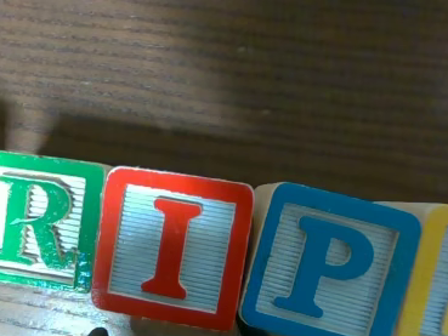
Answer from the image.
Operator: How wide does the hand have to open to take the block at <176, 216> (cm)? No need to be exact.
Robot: 3 cm.
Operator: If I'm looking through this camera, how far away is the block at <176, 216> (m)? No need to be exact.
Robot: 0.08 m.
